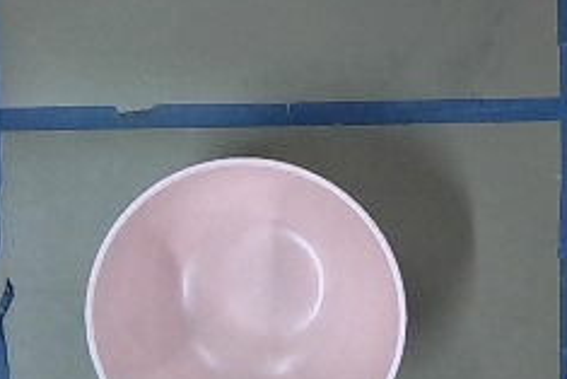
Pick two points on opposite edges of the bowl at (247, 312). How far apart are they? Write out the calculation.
Physical size ≈ 11.9 cm
Edge pixels: (85, 316), (406, 316)
Apparent size = 406 - 85 = 321 px
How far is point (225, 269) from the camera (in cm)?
46.4
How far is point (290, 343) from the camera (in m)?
0.465
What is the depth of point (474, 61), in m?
0.461
